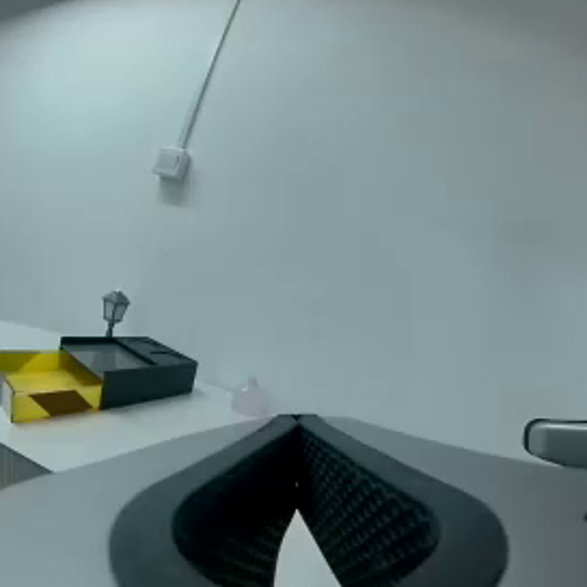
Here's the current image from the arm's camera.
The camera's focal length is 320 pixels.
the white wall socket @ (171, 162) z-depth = 0.91 m
